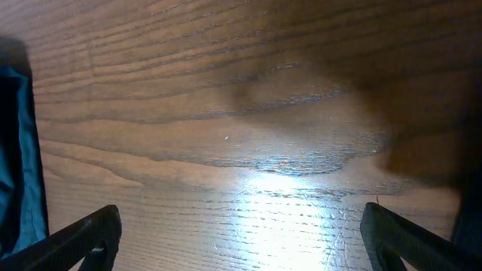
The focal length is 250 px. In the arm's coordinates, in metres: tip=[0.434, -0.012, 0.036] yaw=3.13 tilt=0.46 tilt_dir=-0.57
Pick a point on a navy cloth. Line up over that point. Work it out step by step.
Navy cloth: pixel (24, 226)
Where the gripper would land: (271, 182)
Offset right in the picture ~ -0.284 m
Offset up in the picture ~ -0.101 m
Picture right, in the arm's axes = (cos(yaw), sin(yaw)) = (cos(3.13), sin(3.13)) = (-1.000, 0.012)
Picture up, in the arm's axes = (-sin(yaw), cos(yaw)) = (-0.012, -1.000)
Move = offset right * picture right + offset up * picture up = -0.284 * (-1.000, 0.012) + (-0.101) * (-0.012, -1.000) = (0.285, 0.098) m
New position = tip + move = (0.434, -0.012) + (0.285, 0.098) = (0.719, 0.086) m
Length of the move = sqrt(0.285**2 + 0.098**2) = 0.301 m
Lined up before moving (within 0.02 m)? 0.301 >= 0.02, so no
